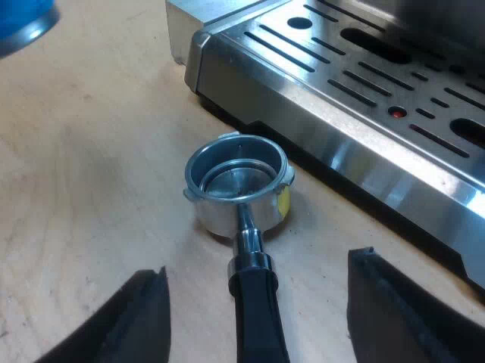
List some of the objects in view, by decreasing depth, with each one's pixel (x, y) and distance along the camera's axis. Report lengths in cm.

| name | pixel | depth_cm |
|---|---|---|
| silver espresso machine | [387, 97] | 28.5 |
| metal portafilter | [238, 184] | 28.4 |

